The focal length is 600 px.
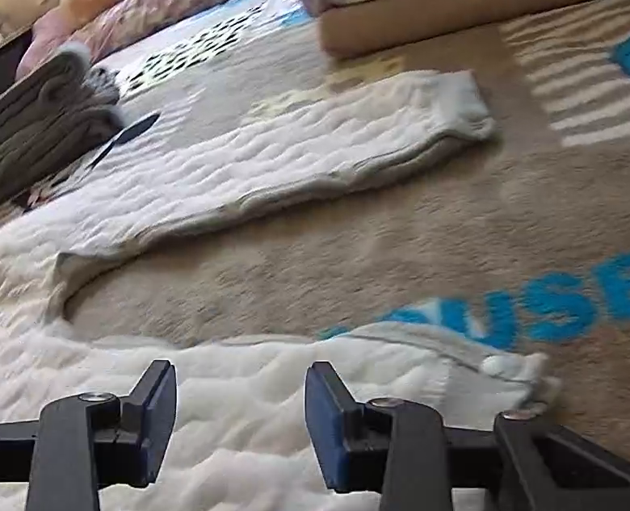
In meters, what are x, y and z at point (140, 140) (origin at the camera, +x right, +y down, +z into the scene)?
(-0.165, -0.110, 0.551)

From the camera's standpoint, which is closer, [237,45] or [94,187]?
[94,187]

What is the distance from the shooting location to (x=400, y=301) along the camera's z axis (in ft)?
0.74

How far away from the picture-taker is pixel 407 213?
27.3 cm

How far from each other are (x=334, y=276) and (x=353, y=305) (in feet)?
0.08

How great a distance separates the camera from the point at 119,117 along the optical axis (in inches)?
25.27

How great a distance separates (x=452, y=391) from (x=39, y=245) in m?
0.31

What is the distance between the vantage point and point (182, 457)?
19.3 centimetres

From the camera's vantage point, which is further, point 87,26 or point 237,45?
point 87,26

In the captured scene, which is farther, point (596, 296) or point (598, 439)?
point (596, 296)

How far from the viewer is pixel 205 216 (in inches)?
12.89

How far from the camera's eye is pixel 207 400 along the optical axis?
210 millimetres

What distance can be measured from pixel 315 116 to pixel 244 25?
571 mm

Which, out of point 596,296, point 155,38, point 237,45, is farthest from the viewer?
point 155,38

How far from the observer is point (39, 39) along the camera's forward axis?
1555 mm

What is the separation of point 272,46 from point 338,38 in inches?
6.94

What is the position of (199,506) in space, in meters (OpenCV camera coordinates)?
(-0.034, 0.078, 0.173)

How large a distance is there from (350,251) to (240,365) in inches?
3.03

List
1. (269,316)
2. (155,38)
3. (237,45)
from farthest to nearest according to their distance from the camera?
1. (155,38)
2. (237,45)
3. (269,316)

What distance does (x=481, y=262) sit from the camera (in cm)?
22.5

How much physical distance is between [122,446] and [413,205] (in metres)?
0.21

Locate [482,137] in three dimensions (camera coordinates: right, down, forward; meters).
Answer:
(0.085, -0.058, 0.289)

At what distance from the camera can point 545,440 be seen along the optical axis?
0.275 feet
